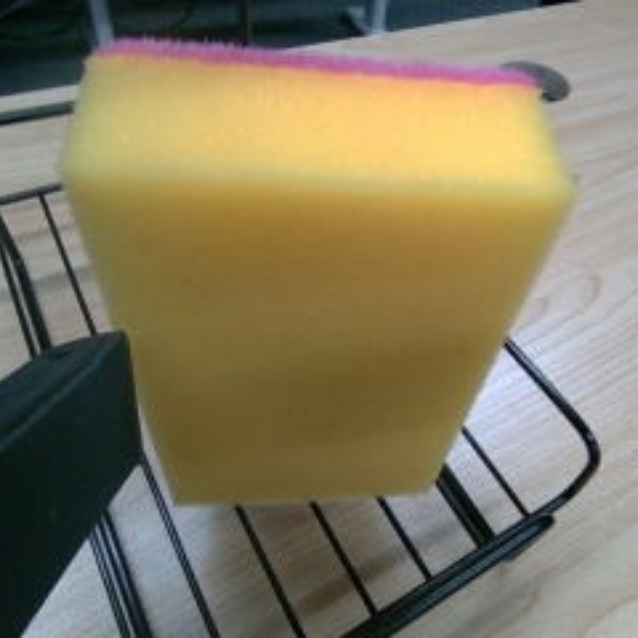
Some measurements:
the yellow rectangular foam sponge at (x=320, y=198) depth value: 78 mm
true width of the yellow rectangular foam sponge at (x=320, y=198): 67 mm
